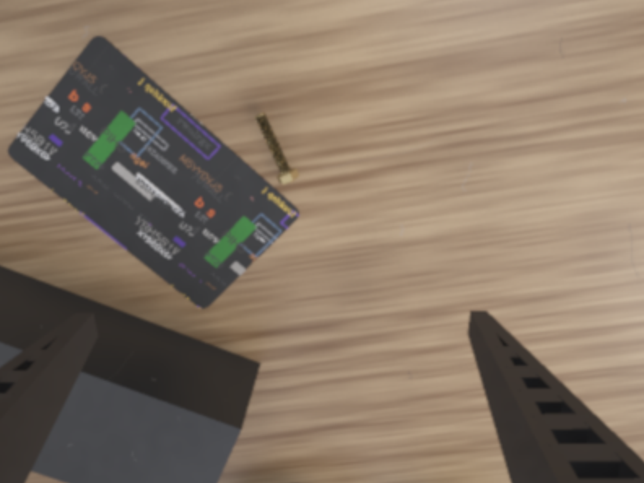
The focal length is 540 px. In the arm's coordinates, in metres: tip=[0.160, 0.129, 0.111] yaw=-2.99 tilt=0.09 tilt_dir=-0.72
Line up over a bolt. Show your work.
Bolt: pixel (275, 150)
Going straight down, the gripper lands at: (314, 202)
Offset right in the image ≈ -0.012 m
Offset up in the image ≈ 0.020 m
Image right, in the arm's axes = (cos(yaw), sin(yaw)) = (cos(-2.99), sin(-2.99)) = (-0.989, -0.151)
Image up, in the arm's axes = (-sin(yaw), cos(yaw)) = (0.151, -0.989)
Move = offset right × image right + offset up × image up = -0.012 × (-0.989, -0.151) + 0.020 × (0.151, -0.989) = (0.015, -0.018) m
Target = tip + move = (0.160, 0.129) + (0.015, -0.018) = (0.175, 0.111) m
Length of the move = √(0.015² + (-0.018)²) = 0.023 m
Already lined up (within 0.02 m)? 0.023 ≥ 0.02, so no
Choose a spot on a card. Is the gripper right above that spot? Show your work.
Card: pixel (150, 174)
Going straight down, the gripper lands at: (314, 202)
Offset right in the image ≈ -0.055 m
Offset up in the image ≈ 0.009 m
Image right, in the arm's axes = (cos(yaw), sin(yaw)) = (cos(-2.99), sin(-2.99)) = (-0.989, -0.151)
Image up, in the arm's axes = (-sin(yaw), cos(yaw)) = (0.151, -0.989)
Move = offset right × image right + offset up × image up = -0.055 × (-0.989, -0.151) + 0.009 × (0.151, -0.989) = (0.056, -0.001) m
Target = tip + move = (0.160, 0.129) + (0.056, -0.001) = (0.216, 0.128) m
Length of the move = √(0.056² + (-0.001)²) = 0.056 m
Lined up (within 0.02 m)? 0.056 ≥ 0.02, so no
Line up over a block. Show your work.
Block: pixel (121, 409)
Going straight down, the gripper lands at: (314, 202)
Offset right in the image ≈ -0.058 m
Offset up in the image ≈ -0.058 m
Image right, in the arm's axes = (cos(yaw), sin(yaw)) = (cos(-2.99), sin(-2.99)) = (-0.989, -0.151)
Image up, in the arm's axes = (-sin(yaw), cos(yaw)) = (0.151, -0.989)
Move = offset right × image right + offset up × image up = -0.058 × (-0.989, -0.151) + (-0.058) × (0.151, -0.989) = (0.049, 0.066) m
Target = tip + move = (0.160, 0.129) + (0.049, 0.066) = (0.209, 0.195) m
Length of the move = √(0.049² + 0.066²) = 0.082 m
Already lined up (within 0.02 m)? 0.082 ≥ 0.02, so no
